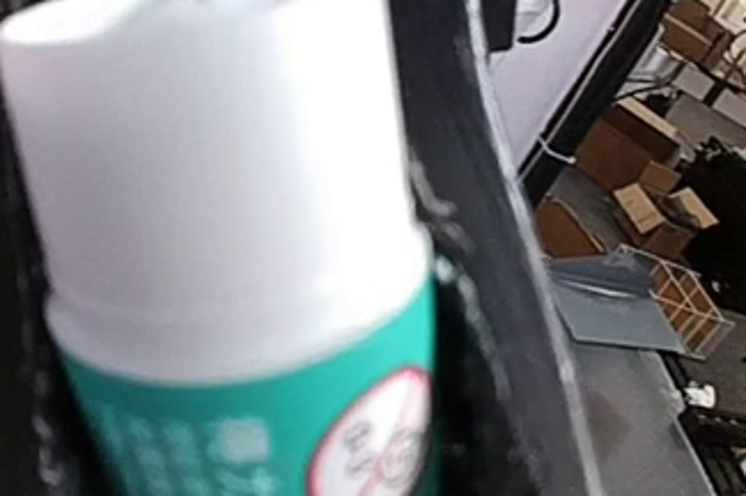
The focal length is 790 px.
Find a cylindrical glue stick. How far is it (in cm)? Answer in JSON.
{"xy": [205, 111], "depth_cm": 3.5}
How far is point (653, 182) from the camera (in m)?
3.539
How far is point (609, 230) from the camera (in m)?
3.268
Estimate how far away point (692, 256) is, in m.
3.363
